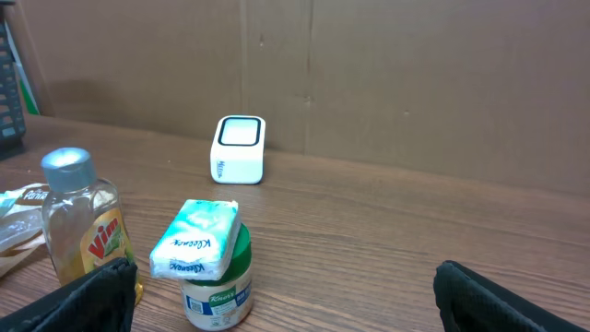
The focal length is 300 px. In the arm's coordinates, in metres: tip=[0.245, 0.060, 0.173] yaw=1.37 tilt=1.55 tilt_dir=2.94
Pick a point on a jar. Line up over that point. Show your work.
Jar: at (218, 301)
Where the gripper would land: below the image
Error right in the image ≈ -0.057 m
Error up in the image ≈ 0.105 m
Image right, in the arm's axes = (cos(yaw), sin(yaw)) = (cos(1.37), sin(1.37)) = (0.199, 0.980)
Image up, in the arm's axes = (-sin(yaw), cos(yaw)) = (-0.980, 0.199)
Move = error right × image right + error up × image up = -0.057 × (0.199, 0.980) + 0.105 × (-0.980, 0.199) = (-0.114, -0.035) m
Goal = tip + move = (0.245, 0.060) + (-0.114, -0.035) = (0.131, 0.025) m
Distance to move = √((-0.114)² + (-0.035)²) = 0.119 m
Lined up to begin with (within 0.02 m)? 0.119 ≥ 0.02, so no
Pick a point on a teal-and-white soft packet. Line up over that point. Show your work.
Teal-and-white soft packet: at (191, 253)
Where the gripper would land: below the image
Error right in the image ≈ -0.069 m
Error up in the image ≈ 0.092 m
Image right, in the arm's axes = (cos(yaw), sin(yaw)) = (cos(1.37), sin(1.37)) = (0.199, 0.980)
Image up, in the arm's axes = (-sin(yaw), cos(yaw)) = (-0.980, 0.199)
Move = error right × image right + error up × image up = -0.069 × (0.199, 0.980) + 0.092 × (-0.980, 0.199) = (-0.104, -0.049) m
Goal = tip + move = (0.245, 0.060) + (-0.104, -0.049) = (0.141, 0.011) m
Distance to move = √((-0.104)² + (-0.049)²) = 0.115 m
Lined up to begin with (within 0.02 m)? 0.115 ≥ 0.02, so no
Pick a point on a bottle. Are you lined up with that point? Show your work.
Bottle: at (85, 231)
Where the gripper would land: below the image
Error right in the image ≈ -0.161 m
Error up in the image ≈ 0.117 m
Image right, in the arm's axes = (cos(yaw), sin(yaw)) = (cos(1.37), sin(1.37)) = (0.199, 0.980)
Image up, in the arm's axes = (-sin(yaw), cos(yaw)) = (-0.980, 0.199)
Move = error right × image right + error up × image up = -0.161 × (0.199, 0.980) + 0.117 × (-0.980, 0.199) = (-0.147, -0.134) m
Goal = tip + move = (0.245, 0.060) + (-0.147, -0.134) = (0.098, -0.074) m
Distance to move = √((-0.147)² + (-0.134)²) = 0.199 m
Lined up (within 0.02 m)? 0.199 ≥ 0.02, so no
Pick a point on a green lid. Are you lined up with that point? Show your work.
Green lid: at (242, 250)
Where the gripper would land: below the image
Error right in the image ≈ -0.037 m
Error up in the image ≈ 0.124 m
Image right, in the arm's axes = (cos(yaw), sin(yaw)) = (cos(1.37), sin(1.37)) = (0.199, 0.980)
Image up, in the arm's axes = (-sin(yaw), cos(yaw)) = (-0.980, 0.199)
Move = error right × image right + error up × image up = -0.037 × (0.199, 0.980) + 0.124 × (-0.980, 0.199) = (-0.129, -0.012) m
Goal = tip + move = (0.245, 0.060) + (-0.129, -0.012) = (0.116, 0.048) m
Distance to move = √((-0.129)² + (-0.012)²) = 0.130 m
Lined up (within 0.02 m)? 0.130 ≥ 0.02, so no
